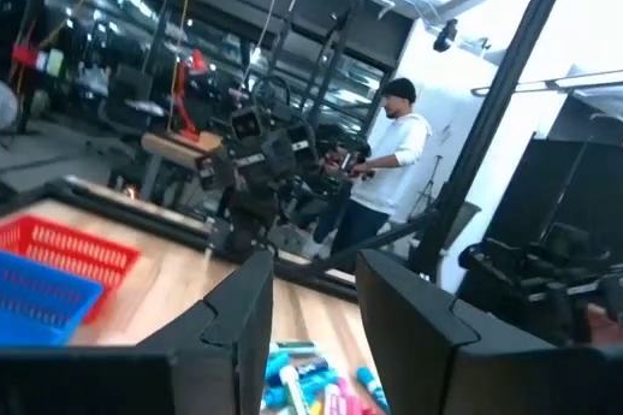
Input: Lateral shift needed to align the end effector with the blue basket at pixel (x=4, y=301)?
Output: 286 mm to the left
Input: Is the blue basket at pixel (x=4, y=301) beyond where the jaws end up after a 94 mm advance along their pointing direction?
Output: yes
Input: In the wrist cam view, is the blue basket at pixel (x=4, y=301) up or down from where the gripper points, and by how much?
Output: 166 mm down
